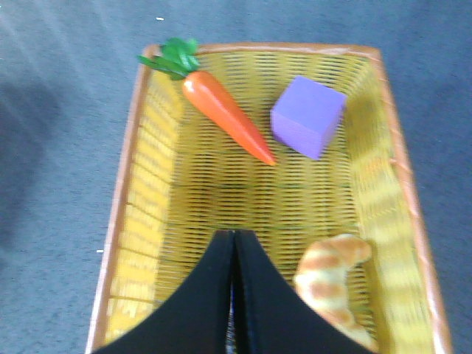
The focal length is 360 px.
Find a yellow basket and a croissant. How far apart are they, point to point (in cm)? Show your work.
Yellow basket: at (189, 184), depth ≈ 42.8 cm
Croissant: at (327, 261), depth ≈ 34.4 cm
Difference in the image plane ≈ 15.7 cm
Depth difference = 42.8 - 34.4 = 8.4 cm
Straight-line distance = √(difference in the image plane² + depth difference²) = √(15.7² + 8.4²) = 17.8 cm
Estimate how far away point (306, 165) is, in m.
0.435
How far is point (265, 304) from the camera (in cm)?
7.2
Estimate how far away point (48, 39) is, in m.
0.570
